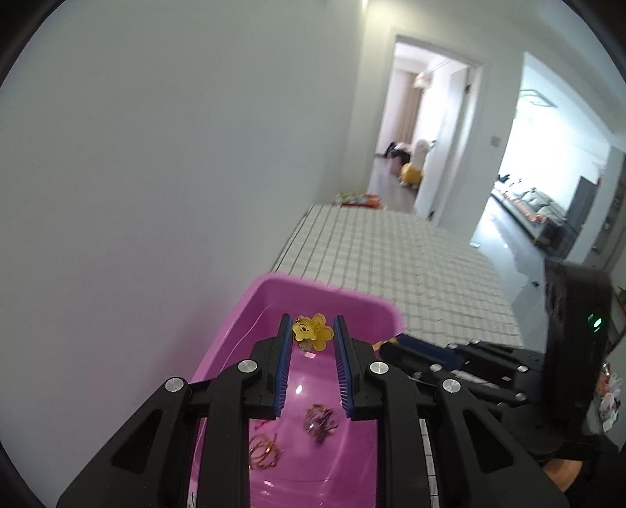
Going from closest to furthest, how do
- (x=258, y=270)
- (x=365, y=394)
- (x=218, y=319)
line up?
(x=365, y=394)
(x=218, y=319)
(x=258, y=270)

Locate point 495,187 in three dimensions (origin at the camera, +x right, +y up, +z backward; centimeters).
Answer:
(452.8, 185.2, -448.4)

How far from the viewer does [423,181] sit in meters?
2.729

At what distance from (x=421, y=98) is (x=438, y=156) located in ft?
11.070

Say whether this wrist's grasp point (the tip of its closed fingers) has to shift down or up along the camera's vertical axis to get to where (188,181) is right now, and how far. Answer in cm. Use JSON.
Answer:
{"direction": "up", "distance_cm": 13.4}

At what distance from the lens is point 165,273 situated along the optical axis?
10.12 inches

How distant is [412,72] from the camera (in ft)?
12.424

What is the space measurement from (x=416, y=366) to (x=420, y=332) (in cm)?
51.0

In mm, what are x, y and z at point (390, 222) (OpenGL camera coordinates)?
(346, 177, -1024)

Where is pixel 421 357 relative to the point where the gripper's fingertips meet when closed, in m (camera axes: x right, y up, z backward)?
(0.068, -0.026, -0.002)

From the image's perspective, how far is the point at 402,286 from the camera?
70.1cm

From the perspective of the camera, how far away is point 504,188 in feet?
14.008

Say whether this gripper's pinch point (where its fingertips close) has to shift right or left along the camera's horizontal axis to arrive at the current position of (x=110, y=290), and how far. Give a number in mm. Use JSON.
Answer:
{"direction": "left", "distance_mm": 198}

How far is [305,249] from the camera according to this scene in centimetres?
78.3

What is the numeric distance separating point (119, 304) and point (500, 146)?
251.9 cm

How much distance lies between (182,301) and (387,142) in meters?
5.878

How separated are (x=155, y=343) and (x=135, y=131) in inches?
9.94

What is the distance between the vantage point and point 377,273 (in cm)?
73.7

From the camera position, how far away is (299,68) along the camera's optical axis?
1.487ft

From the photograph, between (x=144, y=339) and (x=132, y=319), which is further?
(x=144, y=339)

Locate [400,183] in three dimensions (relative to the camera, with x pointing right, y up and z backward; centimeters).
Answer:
(152.4, 136.4, -384.9)

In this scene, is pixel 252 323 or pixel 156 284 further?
pixel 252 323

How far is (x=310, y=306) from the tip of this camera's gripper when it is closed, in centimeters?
29.2

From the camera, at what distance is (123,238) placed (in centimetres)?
18.0

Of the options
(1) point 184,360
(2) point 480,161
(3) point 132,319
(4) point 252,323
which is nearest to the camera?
(3) point 132,319

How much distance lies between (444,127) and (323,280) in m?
2.447

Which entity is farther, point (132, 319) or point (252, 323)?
point (252, 323)
